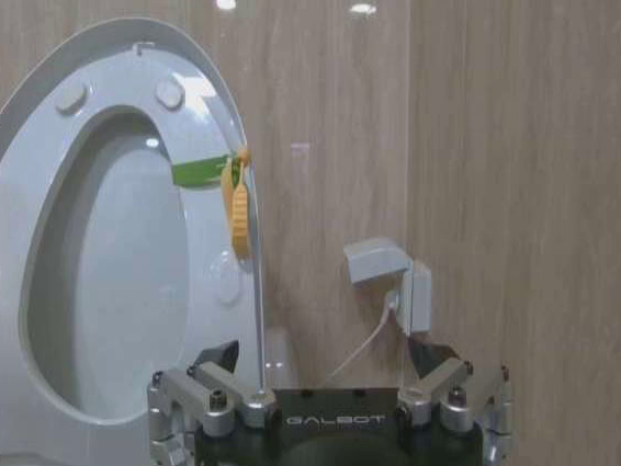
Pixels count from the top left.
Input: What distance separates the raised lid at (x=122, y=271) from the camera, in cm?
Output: 49.2 centimetres
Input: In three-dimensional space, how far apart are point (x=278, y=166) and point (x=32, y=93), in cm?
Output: 42.3 centimetres
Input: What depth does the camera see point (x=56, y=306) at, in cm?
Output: 46.6 centimetres
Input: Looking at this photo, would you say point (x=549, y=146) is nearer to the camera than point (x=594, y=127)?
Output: No
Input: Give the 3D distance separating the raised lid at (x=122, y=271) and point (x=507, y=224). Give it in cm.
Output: 53.3 centimetres
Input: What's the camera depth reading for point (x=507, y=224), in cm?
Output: 48.6 centimetres
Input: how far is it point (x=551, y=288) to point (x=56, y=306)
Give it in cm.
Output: 61.3 centimetres
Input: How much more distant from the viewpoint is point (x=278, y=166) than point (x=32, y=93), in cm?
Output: 27.9 centimetres
